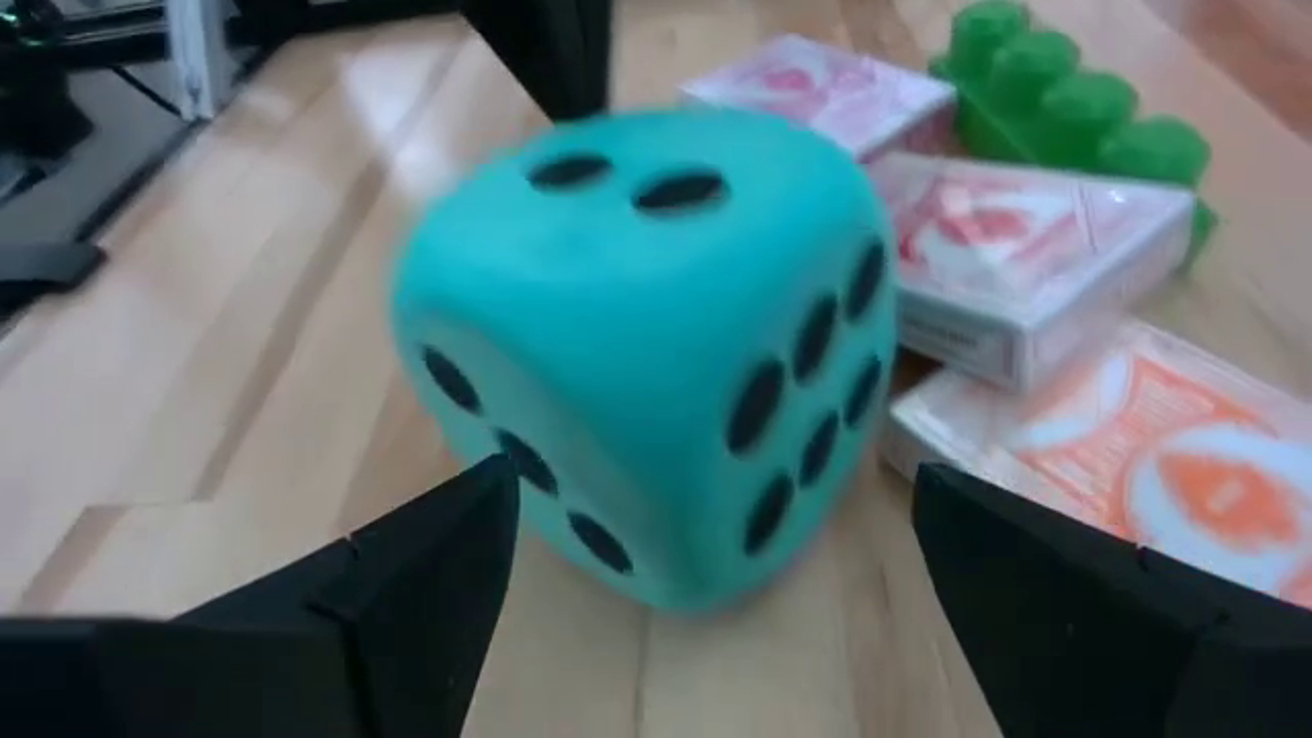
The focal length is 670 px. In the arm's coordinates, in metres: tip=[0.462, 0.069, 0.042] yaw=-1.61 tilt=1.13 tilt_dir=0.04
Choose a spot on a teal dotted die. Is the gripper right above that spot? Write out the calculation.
Teal dotted die: at (644, 290)
Spot straight below the gripper: (721, 485)
Offset right in the picture ≈ -0.008 m
Offset up in the picture ≈ 0.018 m
Picture right, in the arm's axes = (cos(yaw), sin(yaw)) = (cos(-1.61), sin(-1.61)) = (-0.039, -0.999)
Picture up, in the arm's axes = (-sin(yaw), cos(yaw)) = (0.999, -0.039)
Move = offset right × picture right + offset up × picture up = -0.008 × (-0.039, -0.999) + 0.018 × (0.999, -0.039) = (0.018, 0.007) m
New position = tip + move = (0.462, 0.069) + (0.018, 0.007) = (0.480, 0.076) m
Length of the move = √(0.018² + 0.007²) = 0.019 m
Lined up (within 0.02 m)? 0.019 < 0.02, so yes
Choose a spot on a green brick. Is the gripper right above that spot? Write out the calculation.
Green brick: at (1046, 111)
Spot straight below the gripper: (721, 485)
Offset right in the picture ≈ 0.110 m
Offset up in the picture ≈ 0.142 m
Picture right, in the arm's axes = (cos(yaw), sin(yaw)) = (cos(-1.61), sin(-1.61)) = (-0.039, -0.999)
Picture up, in the arm's axes = (-sin(yaw), cos(yaw)) = (0.999, -0.039)
Move = offset right × picture right + offset up × picture up = 0.110 × (-0.039, -0.999) + 0.142 × (0.999, -0.039) = (0.138, -0.115) m
New position = tip + move = (0.462, 0.069) + (0.138, -0.115) = (0.600, -0.046) m
Length of the move = √(0.138² + (-0.115)²) = 0.180 m
Lined up (within 0.02 m)? 0.180 ≥ 0.02, so no
